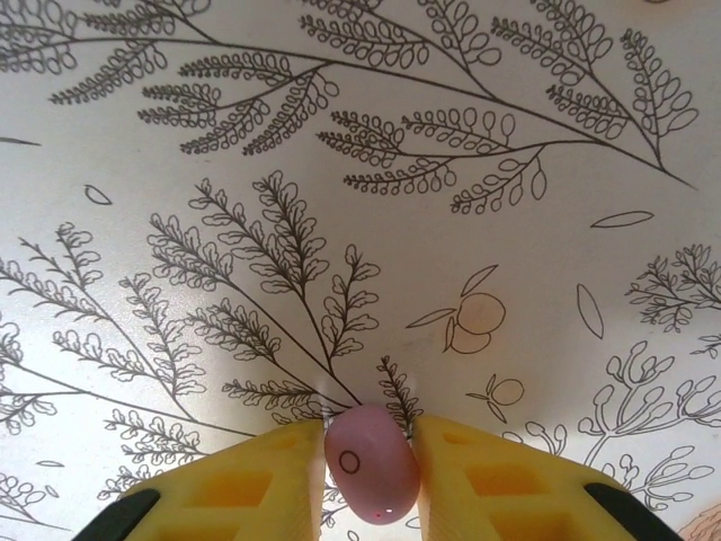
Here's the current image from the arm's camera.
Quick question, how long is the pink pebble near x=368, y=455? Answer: about 0.9 inches
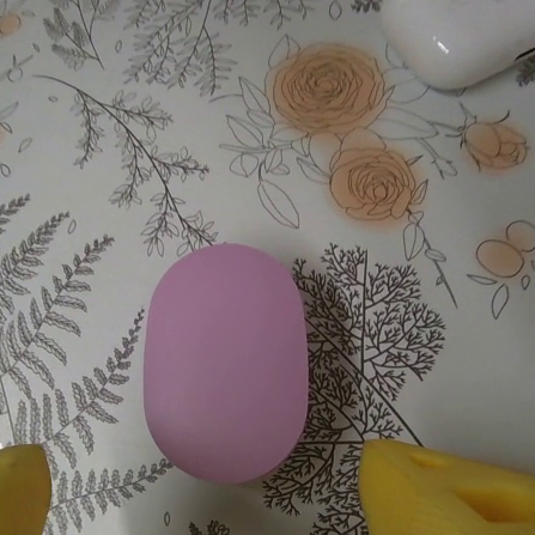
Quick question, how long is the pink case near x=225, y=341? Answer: about 2.3 inches
